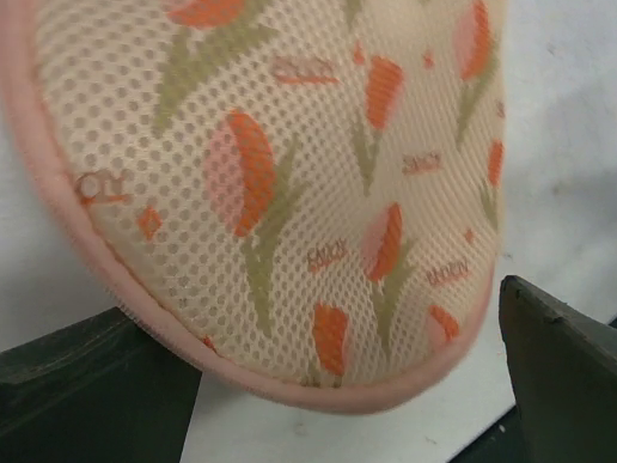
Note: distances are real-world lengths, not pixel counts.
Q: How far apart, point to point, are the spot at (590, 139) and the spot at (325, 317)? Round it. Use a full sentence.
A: The Euclidean distance from the spot at (590, 139) to the spot at (325, 317) measures 10 inches.
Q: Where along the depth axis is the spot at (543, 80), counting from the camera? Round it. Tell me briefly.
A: The spot at (543, 80) is at a depth of 11 inches.
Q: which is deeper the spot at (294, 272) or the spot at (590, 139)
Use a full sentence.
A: When the spot at (294, 272) and the spot at (590, 139) are compared by camera distance, the farther is the spot at (590, 139).
